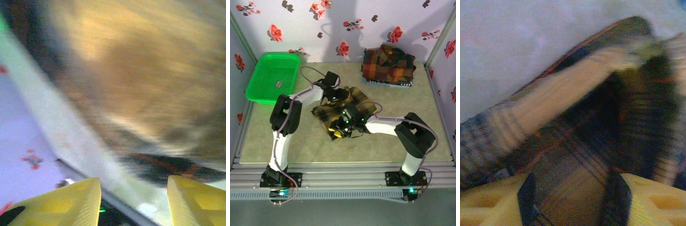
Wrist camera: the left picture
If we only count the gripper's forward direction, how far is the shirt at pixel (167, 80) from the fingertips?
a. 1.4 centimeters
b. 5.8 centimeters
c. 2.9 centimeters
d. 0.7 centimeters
c
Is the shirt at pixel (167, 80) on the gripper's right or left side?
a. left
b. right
b
